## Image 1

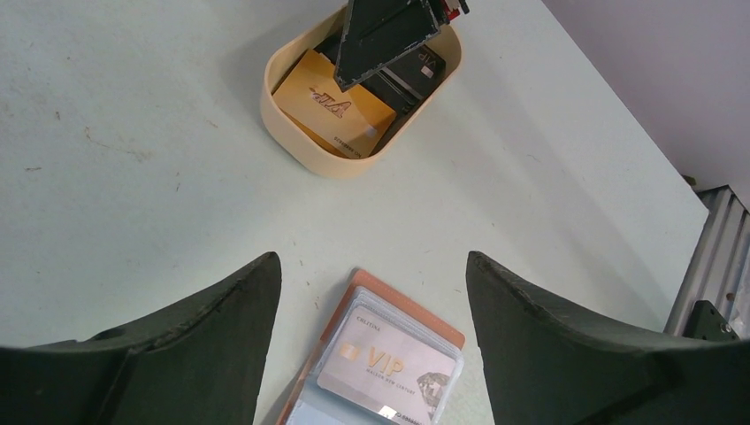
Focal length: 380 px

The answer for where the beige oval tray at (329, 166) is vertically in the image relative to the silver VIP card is up.
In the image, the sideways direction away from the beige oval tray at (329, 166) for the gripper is right.
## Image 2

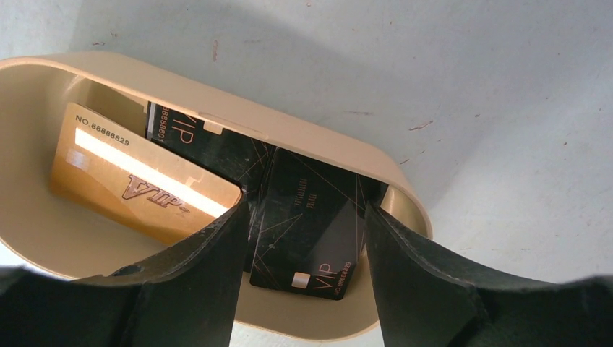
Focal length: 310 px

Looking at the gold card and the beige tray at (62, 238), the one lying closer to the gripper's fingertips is the gold card.
